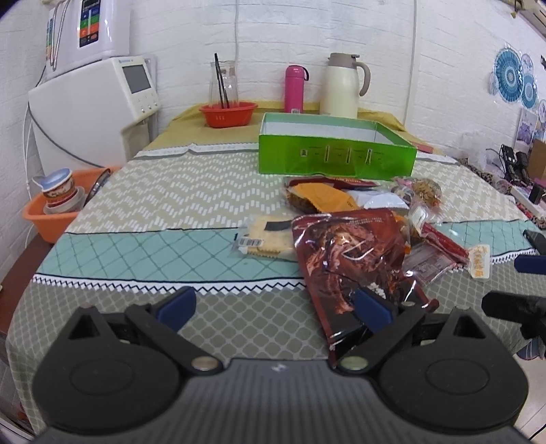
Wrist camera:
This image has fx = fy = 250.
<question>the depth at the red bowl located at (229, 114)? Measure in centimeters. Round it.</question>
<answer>About 67 centimeters.</answer>
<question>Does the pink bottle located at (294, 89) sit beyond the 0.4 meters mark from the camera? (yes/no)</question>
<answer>yes</answer>
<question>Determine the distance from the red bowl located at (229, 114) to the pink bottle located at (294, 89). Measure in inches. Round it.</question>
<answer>roughly 9 inches</answer>
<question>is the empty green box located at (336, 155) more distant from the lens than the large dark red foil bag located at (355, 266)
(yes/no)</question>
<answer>yes</answer>
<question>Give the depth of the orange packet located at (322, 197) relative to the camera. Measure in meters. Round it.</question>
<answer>The camera is 0.26 meters from the orange packet located at (322, 197).</answer>
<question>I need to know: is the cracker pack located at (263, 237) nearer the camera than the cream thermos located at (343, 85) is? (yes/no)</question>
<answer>yes</answer>
